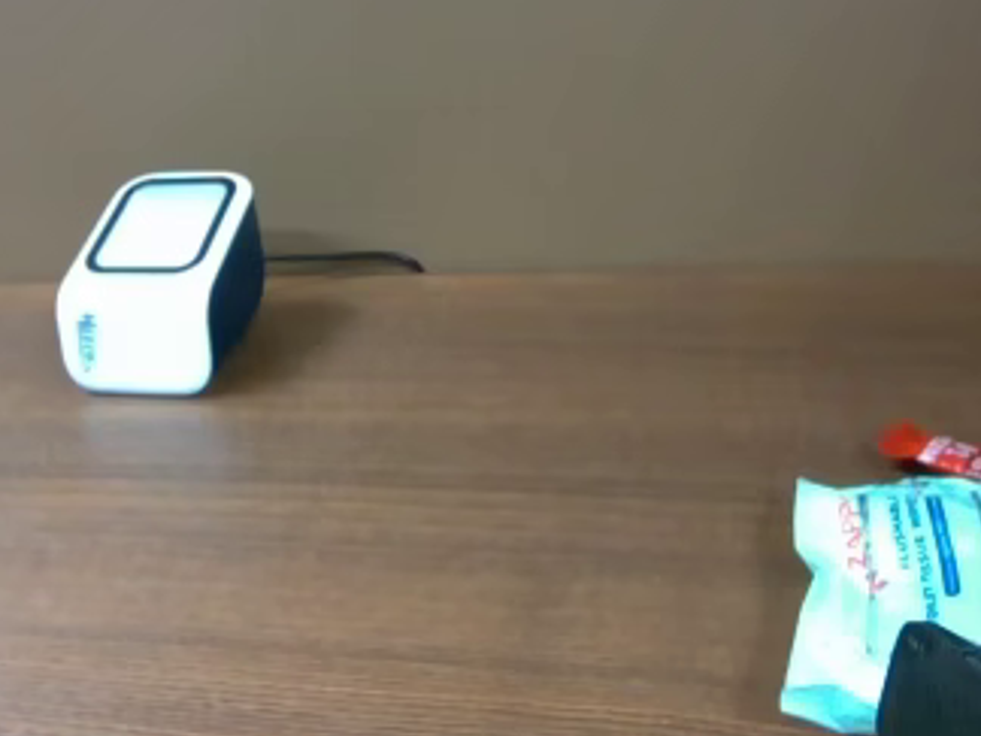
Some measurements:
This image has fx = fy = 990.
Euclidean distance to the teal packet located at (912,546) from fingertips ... 299 millimetres
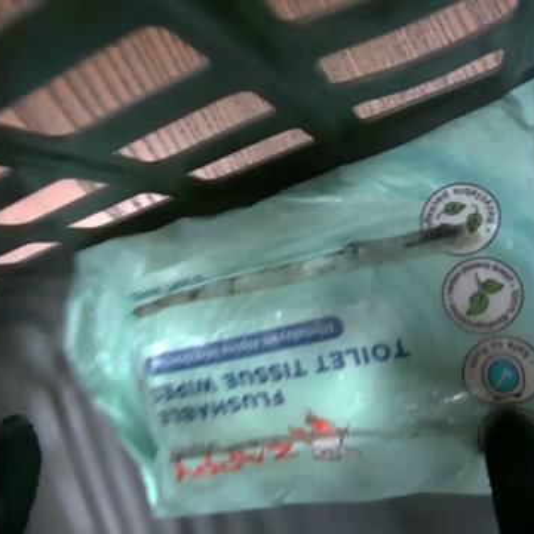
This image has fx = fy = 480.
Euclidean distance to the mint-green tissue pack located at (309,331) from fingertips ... 24 millimetres
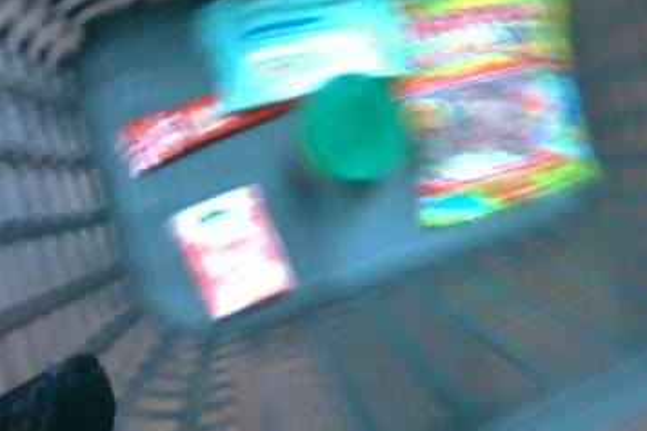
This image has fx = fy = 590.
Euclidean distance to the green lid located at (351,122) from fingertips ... 264 millimetres
